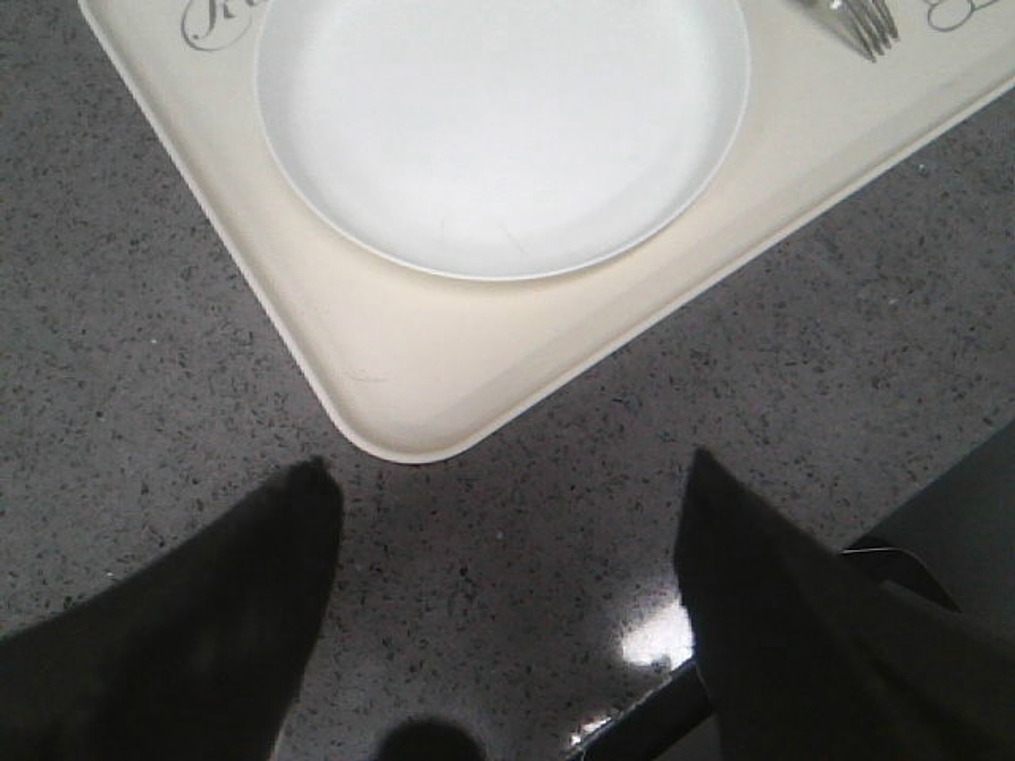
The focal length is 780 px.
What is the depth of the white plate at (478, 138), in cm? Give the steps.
Physical span ~ 17.3 cm
Edge pixels: (268, 139), (731, 139)
Span in pixels = 731 - 268 = 463 px
Distance = focal length * physical span / span in pixels = 780 * 17.3 / 463 = 29.1 cm
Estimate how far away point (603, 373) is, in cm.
27.5
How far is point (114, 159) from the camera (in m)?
0.31
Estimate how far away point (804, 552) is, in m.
0.09
